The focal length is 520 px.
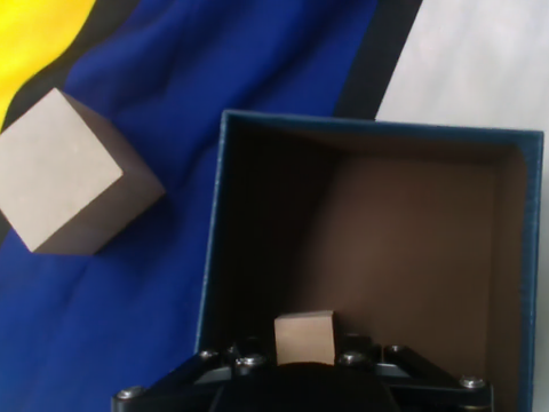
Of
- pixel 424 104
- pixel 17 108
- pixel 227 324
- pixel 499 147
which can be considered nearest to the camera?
pixel 499 147

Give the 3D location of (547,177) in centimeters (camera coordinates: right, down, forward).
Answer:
(15.3, -1.6, 28.2)

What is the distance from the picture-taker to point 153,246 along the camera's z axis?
31.0 centimetres

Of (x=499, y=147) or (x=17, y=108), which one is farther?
(x=17, y=108)

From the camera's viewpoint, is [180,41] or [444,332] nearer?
[444,332]

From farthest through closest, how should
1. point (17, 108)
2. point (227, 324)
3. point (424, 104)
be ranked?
point (17, 108), point (424, 104), point (227, 324)

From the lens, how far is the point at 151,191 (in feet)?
0.978

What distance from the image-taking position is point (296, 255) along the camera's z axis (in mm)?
295

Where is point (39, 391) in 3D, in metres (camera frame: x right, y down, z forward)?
(-0.134, 0.107, 0.309)

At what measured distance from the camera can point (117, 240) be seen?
0.312 meters

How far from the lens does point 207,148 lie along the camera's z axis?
1.012 feet

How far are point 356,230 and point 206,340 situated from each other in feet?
0.344

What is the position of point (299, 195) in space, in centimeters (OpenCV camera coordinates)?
(1.4, -0.6, 29.9)

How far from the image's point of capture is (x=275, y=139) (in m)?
0.279

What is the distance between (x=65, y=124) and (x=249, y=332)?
0.147 meters

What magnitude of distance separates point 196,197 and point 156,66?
0.079 meters

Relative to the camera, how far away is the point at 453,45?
0.298 meters

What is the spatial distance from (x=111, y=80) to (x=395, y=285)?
0.203 metres

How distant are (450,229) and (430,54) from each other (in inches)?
4.10

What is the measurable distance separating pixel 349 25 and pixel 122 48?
0.134 m

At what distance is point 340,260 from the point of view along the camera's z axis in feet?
0.957

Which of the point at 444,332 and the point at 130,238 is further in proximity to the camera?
the point at 130,238

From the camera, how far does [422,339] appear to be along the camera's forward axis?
28.0cm
